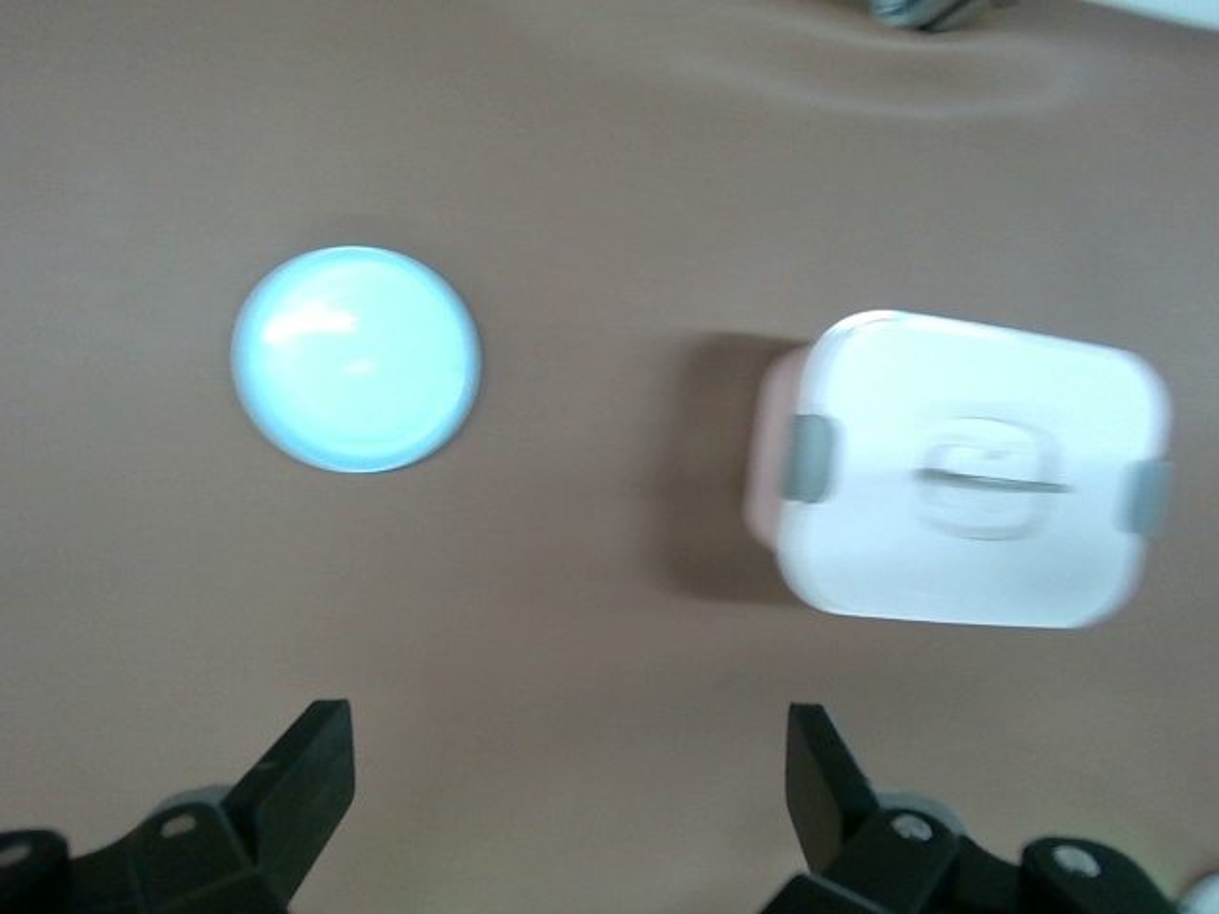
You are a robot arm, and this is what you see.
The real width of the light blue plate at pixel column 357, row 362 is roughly 196mm.
